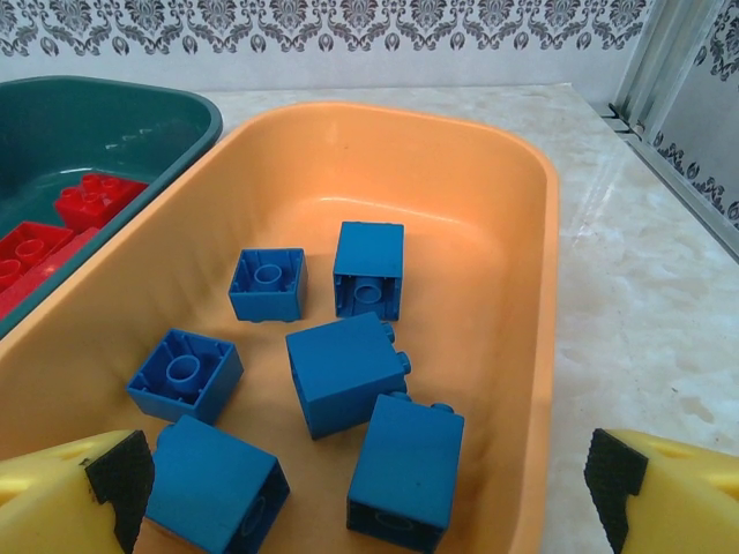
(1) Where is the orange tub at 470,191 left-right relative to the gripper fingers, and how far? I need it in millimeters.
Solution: 55 mm right
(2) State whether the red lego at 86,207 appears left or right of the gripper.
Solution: left
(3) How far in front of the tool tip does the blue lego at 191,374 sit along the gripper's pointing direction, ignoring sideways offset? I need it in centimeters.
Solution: 8.3 cm
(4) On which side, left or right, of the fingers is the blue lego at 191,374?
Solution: left
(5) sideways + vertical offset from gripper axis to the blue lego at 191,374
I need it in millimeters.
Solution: 74 mm left / 43 mm down
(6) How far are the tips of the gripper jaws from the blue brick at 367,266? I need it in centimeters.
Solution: 12.2 cm
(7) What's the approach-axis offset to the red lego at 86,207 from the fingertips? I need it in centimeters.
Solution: 18.2 cm
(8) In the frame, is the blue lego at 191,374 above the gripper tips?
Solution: yes
